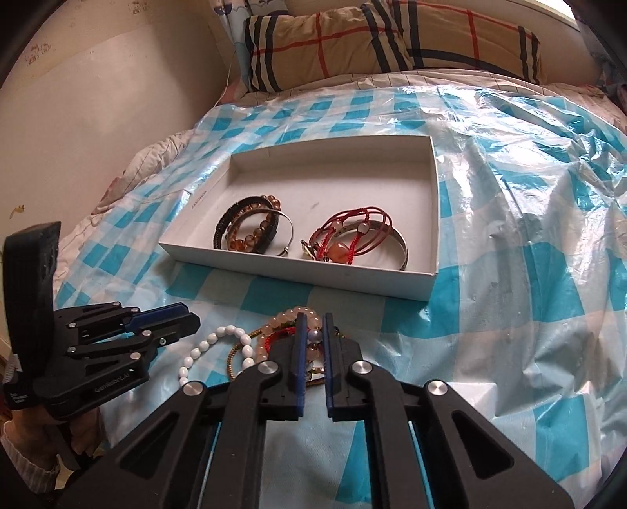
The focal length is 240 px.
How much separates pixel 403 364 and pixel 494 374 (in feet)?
0.194

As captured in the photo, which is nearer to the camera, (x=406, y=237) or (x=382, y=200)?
(x=406, y=237)

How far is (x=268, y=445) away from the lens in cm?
10.5

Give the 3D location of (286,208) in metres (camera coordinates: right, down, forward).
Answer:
(-0.032, -0.060, 0.261)

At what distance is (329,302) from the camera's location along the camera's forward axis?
0.573 ft

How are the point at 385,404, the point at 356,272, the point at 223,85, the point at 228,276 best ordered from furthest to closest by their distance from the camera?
the point at 223,85, the point at 228,276, the point at 356,272, the point at 385,404

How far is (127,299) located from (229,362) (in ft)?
0.667

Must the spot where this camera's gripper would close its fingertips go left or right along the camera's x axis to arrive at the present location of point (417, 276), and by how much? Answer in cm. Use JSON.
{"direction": "right", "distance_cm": 6.0}

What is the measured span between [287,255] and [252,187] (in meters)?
0.149

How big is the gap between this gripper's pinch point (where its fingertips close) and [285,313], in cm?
5.0

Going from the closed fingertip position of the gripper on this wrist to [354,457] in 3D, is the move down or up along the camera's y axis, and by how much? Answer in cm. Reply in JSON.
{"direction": "down", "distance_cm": 6.2}

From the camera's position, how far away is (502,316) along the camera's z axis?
11.3cm

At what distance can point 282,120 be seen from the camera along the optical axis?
0.558 meters

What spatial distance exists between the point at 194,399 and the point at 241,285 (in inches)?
5.94

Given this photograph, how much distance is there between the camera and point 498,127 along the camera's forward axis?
0.261 m

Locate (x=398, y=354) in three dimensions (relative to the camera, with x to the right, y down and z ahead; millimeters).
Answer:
(52, 57, 136)

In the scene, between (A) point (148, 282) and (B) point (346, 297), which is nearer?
(B) point (346, 297)

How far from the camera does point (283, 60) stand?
664 mm

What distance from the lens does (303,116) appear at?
1.754ft

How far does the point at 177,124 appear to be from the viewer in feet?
2.609

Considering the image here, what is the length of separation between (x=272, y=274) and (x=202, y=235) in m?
0.146

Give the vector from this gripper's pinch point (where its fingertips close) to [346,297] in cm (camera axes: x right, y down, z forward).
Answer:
(2.2, -1.1, 4.4)

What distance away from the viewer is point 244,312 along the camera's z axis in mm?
187

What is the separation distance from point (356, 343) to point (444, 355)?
7.0 cm

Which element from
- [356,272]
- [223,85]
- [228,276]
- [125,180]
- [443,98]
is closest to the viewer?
[356,272]

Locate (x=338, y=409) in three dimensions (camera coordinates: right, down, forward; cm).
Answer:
(0.7, 4.6, 6.5)

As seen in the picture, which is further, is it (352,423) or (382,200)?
(382,200)
